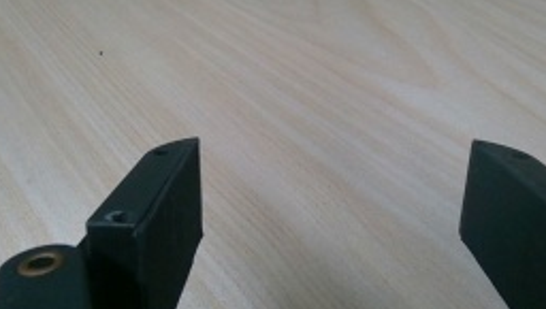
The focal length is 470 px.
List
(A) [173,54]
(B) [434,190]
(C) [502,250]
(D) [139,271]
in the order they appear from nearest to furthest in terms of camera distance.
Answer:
(D) [139,271], (C) [502,250], (B) [434,190], (A) [173,54]

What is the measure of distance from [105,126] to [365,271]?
108mm

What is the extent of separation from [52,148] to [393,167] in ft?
0.407

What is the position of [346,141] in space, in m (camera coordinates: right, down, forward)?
(0.025, -0.004, 0.158)

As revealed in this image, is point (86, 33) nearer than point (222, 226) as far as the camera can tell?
No

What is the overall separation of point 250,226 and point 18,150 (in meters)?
0.097

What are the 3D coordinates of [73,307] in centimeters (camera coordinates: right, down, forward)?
(-2.3, 1.7, 5.4)

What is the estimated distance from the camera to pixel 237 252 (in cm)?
14.4

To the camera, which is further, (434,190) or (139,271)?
(434,190)

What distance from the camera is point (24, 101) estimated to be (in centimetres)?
18.9

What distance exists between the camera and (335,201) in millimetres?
147

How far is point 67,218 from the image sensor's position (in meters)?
0.158

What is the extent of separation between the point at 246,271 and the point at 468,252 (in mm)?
65

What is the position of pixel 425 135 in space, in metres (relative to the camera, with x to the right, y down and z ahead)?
(0.052, -0.007, 0.155)

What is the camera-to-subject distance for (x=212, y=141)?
16.6 centimetres

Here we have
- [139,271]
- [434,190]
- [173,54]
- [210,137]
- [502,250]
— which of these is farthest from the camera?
[173,54]

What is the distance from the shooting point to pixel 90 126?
177 millimetres

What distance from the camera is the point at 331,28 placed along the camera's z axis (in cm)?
18.6

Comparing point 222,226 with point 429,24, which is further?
point 429,24

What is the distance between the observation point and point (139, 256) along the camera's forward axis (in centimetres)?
6.3

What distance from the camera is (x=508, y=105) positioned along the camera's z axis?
15.6 centimetres

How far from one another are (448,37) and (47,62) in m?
0.166

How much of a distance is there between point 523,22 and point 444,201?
0.085m
